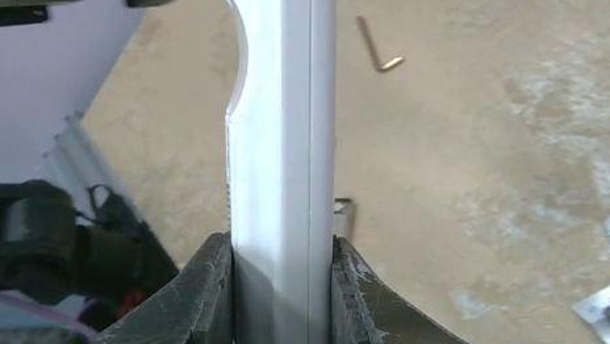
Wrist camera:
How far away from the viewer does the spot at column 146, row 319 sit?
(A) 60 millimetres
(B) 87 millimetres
(B) 87 millimetres
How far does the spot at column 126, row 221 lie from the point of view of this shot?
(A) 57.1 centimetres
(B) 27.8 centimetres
(A) 57.1 centimetres
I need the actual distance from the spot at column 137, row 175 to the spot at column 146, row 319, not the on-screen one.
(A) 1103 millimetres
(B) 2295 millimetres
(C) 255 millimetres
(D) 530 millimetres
(D) 530 millimetres
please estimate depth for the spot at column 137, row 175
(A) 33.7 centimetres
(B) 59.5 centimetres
(B) 59.5 centimetres
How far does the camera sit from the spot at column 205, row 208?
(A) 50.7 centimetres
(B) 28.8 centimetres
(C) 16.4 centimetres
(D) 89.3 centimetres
(A) 50.7 centimetres
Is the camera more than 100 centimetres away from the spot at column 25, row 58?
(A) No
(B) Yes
(A) No
